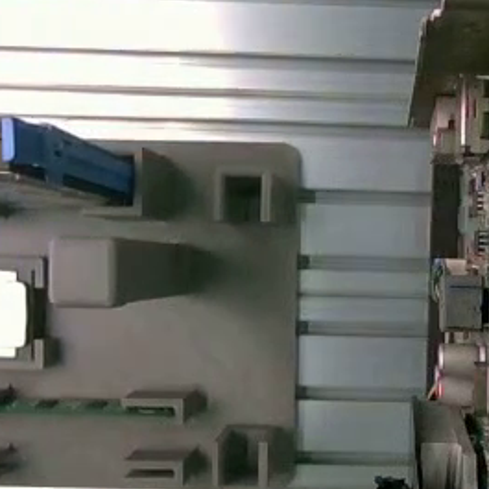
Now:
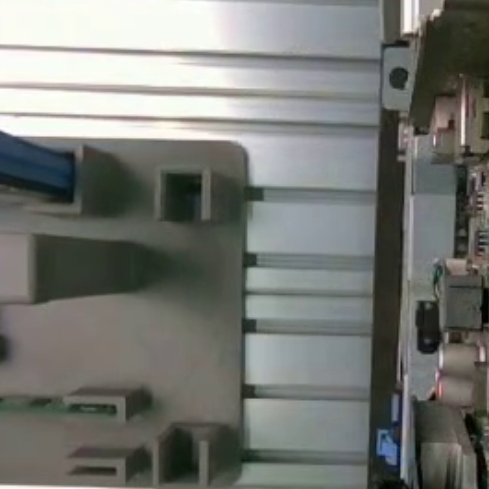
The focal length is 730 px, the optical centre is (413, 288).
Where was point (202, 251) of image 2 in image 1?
[256, 254]
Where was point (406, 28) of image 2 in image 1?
out of view
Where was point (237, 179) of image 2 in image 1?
[291, 181]
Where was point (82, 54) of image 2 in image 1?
[135, 57]
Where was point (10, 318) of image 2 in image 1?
[65, 321]
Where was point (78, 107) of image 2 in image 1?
[131, 110]
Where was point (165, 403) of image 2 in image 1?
[220, 405]
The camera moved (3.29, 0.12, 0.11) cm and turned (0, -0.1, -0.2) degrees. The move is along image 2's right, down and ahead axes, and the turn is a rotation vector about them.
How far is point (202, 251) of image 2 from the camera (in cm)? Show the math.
Same point in image 1: (256, 254)
Lens distortion: small
With the camera's turn undone = (256, 254) rotated by (0, 0.1, 0.2) degrees = (257, 253)
Disparity in x = 257 − 202 = 55 px
Pixels from centre = 257 − 413 = -156 px
Depth = (focal length × move right − pixels from centre × move ahead) ÷ disparity = (730 × 3.29 − (-156) × 0.11) ÷ 55 = (2401.7 − (-17.16)) ÷ 55 = 2418.86 ÷ 55 = 44.0 cm
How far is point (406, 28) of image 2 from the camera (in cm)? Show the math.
Same point in image 1: out of view, so can't triangulate
Depth by eye ≈ 28.0 cm
